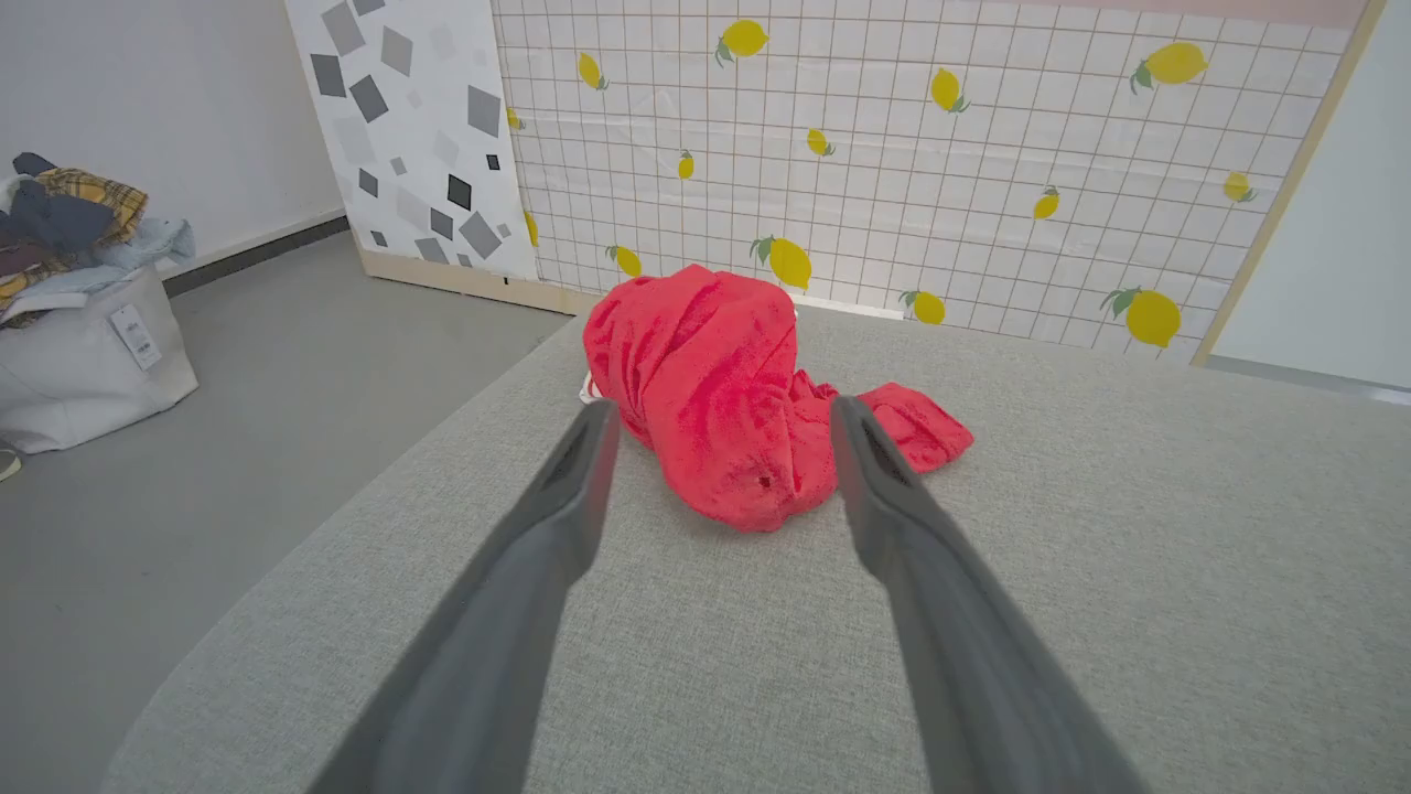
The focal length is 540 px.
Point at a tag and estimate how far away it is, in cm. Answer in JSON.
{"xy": [136, 334], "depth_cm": 91.1}
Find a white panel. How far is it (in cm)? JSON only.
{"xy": [409, 133], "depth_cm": 113.1}
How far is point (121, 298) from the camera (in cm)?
88.0
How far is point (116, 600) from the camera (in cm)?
67.6
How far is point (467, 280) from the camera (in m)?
1.305
